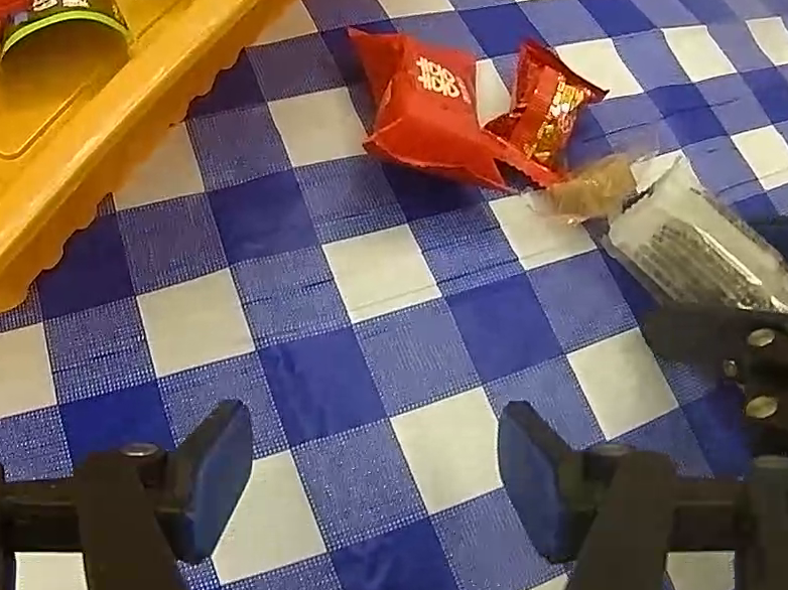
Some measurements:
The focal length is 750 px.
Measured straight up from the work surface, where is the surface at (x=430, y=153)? It's 2.2 centimetres up.
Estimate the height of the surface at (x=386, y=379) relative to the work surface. It's 0.0 centimetres up.
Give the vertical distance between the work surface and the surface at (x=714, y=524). It's 10.2 centimetres up.
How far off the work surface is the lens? The camera is at 18.6 centimetres.
